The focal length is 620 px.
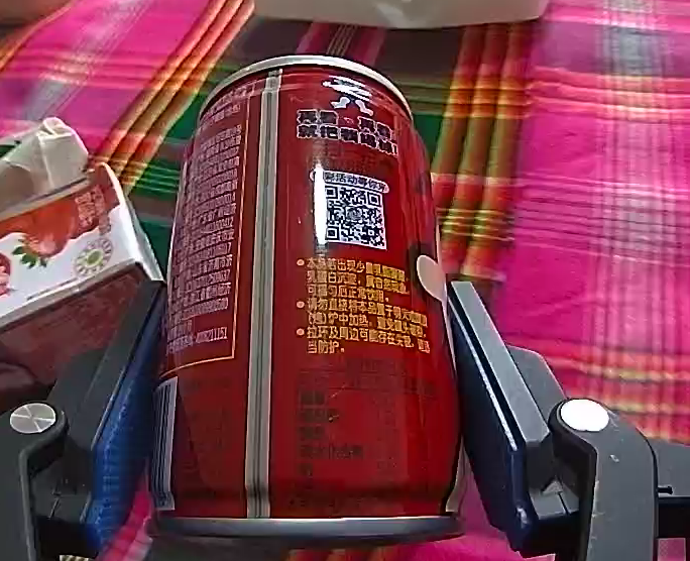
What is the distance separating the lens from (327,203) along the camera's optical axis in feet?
0.32

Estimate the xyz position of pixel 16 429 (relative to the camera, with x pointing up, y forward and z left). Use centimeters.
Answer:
(-2.2, 7.5, 4.3)

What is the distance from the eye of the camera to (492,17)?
0.782ft

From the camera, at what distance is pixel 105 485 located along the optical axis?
7.5 cm

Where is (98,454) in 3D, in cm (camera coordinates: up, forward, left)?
(-2.4, 7.5, 3.1)

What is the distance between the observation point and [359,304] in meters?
0.09

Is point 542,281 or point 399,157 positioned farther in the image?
point 542,281

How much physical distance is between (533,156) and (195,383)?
0.16 metres

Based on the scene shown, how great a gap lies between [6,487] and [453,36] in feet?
0.83

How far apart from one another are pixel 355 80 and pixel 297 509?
0.245 feet

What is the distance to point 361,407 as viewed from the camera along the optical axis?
85 millimetres

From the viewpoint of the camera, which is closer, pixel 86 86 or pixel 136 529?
pixel 136 529

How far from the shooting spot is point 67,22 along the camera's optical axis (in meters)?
0.32

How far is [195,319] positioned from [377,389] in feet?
0.10

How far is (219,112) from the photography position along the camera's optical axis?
11.0cm

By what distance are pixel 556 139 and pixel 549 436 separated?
16.1 centimetres

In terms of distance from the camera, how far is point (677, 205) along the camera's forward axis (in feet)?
0.62

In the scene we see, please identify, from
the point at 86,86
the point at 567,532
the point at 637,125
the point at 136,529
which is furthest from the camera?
the point at 86,86

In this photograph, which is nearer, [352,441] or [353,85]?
[352,441]

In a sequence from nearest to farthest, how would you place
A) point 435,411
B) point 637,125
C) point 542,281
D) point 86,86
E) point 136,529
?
point 435,411
point 136,529
point 542,281
point 637,125
point 86,86

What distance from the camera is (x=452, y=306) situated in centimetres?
10.8

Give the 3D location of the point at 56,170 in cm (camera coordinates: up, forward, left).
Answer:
(3.6, 20.2, 10.2)

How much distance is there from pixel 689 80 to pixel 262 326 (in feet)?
0.73
